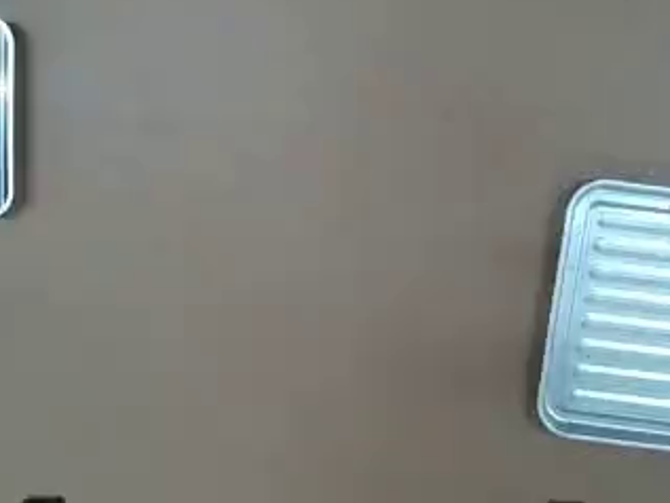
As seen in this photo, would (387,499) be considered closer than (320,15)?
No

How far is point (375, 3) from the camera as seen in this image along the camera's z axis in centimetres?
60.3

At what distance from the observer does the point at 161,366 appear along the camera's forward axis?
0.645 m

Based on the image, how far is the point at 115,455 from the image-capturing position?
2.151 ft

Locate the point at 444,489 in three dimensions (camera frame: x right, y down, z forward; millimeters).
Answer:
(87, 188, 647)

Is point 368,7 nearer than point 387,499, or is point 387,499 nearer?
point 368,7

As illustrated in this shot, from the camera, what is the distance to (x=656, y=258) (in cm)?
60.8

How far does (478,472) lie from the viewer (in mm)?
644

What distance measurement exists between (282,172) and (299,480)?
9.60 inches

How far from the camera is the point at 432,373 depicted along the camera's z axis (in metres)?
0.636

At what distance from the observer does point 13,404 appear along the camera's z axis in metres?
0.655

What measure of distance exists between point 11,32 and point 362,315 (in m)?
0.335

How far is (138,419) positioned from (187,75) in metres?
0.271

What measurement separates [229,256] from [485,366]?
0.214 meters

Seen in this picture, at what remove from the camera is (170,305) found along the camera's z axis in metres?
0.639

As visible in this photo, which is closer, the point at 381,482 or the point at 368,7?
the point at 368,7

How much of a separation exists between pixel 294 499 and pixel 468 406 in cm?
15.7

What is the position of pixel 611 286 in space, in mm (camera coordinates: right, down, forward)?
(209, 26, 613)

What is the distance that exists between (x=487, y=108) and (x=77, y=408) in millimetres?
394

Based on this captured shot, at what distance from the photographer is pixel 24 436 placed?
658mm

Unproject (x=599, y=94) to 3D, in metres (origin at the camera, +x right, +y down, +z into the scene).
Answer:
(0.196, -0.117, 0.603)
